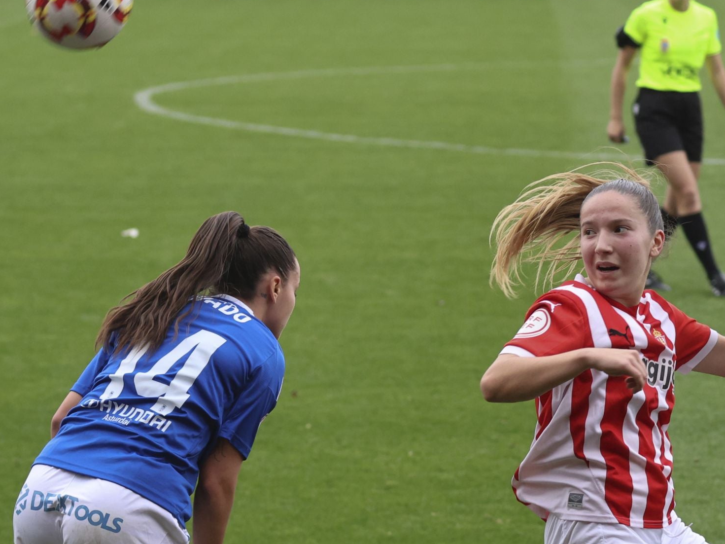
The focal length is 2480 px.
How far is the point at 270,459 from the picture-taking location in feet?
41.1

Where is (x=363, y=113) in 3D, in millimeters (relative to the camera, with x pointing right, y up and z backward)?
(19, 2066, -32262)

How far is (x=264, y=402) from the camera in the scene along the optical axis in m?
6.99

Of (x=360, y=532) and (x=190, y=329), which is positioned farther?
(x=360, y=532)

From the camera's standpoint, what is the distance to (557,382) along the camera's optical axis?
6.17 m

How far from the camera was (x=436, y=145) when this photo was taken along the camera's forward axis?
28.0m

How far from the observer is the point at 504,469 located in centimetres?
1211

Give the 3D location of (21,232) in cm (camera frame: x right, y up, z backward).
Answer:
(-290, 34, -2113)

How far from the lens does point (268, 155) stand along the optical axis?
27.1m

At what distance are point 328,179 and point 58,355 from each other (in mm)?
9818

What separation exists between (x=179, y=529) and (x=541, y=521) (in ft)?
15.6

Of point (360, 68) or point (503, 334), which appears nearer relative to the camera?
point (503, 334)

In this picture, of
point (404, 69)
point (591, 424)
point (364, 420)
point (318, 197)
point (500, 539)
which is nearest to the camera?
point (591, 424)

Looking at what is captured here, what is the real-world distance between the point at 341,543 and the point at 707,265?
287 inches

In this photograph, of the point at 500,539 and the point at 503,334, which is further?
the point at 503,334

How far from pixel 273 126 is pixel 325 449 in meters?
18.1

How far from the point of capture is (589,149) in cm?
2695

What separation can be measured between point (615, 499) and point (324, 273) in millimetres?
12270

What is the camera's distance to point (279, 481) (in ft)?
39.4

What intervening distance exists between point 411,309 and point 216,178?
8.06 meters

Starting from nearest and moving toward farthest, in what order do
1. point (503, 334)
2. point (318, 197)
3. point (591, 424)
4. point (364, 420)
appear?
point (591, 424) → point (364, 420) → point (503, 334) → point (318, 197)

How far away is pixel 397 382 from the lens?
571 inches

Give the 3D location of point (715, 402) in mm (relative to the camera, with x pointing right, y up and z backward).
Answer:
(1967, -725, -13798)
